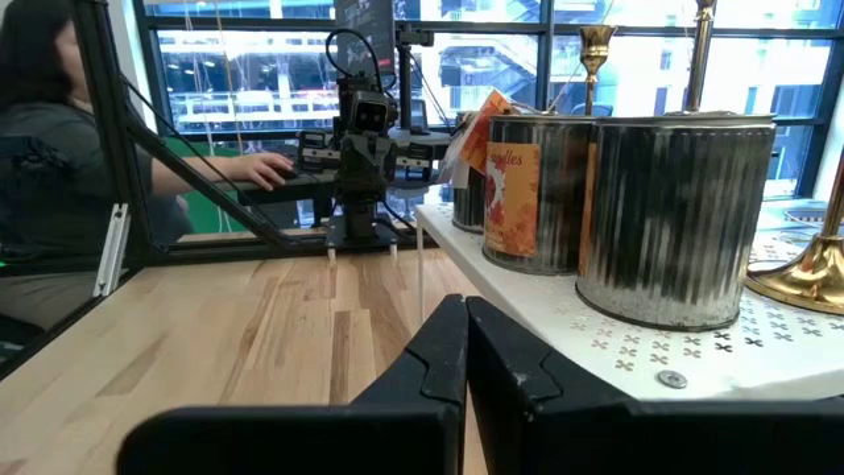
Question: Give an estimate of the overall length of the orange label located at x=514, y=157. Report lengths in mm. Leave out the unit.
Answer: 66

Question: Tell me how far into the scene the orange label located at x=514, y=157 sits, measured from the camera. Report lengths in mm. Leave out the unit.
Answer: 245

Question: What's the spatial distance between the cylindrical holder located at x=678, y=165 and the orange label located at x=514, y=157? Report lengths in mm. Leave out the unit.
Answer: 91

